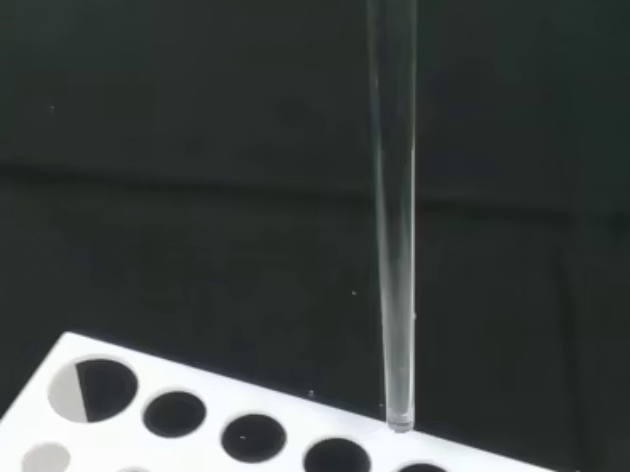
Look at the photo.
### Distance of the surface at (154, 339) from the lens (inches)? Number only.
19.2

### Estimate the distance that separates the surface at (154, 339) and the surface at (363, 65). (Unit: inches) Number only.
10.5

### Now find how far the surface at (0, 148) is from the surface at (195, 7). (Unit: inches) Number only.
7.6

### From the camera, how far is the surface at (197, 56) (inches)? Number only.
26.6

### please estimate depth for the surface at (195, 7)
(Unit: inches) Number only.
28.4

